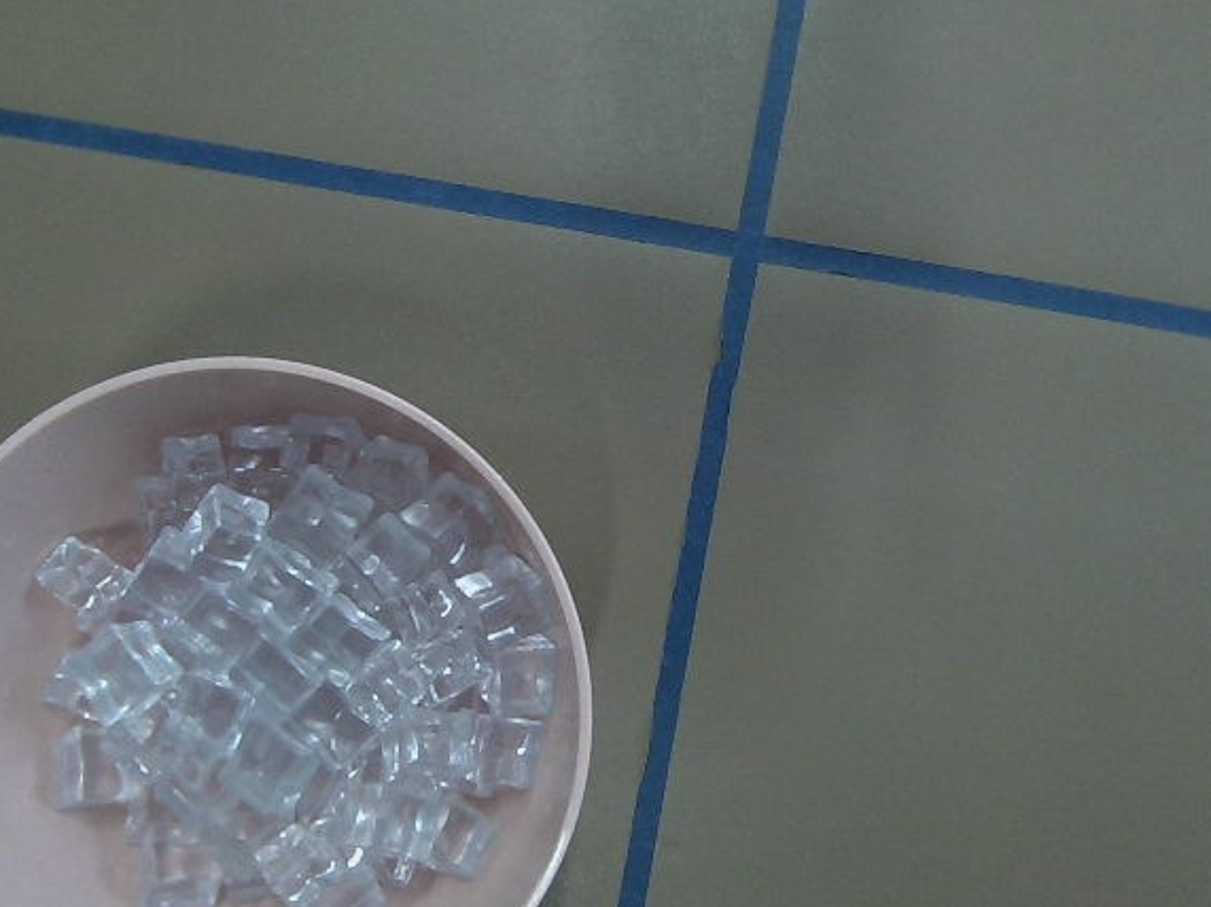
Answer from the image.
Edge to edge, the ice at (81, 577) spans 2.8 cm.
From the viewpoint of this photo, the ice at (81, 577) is 32.6 cm away.
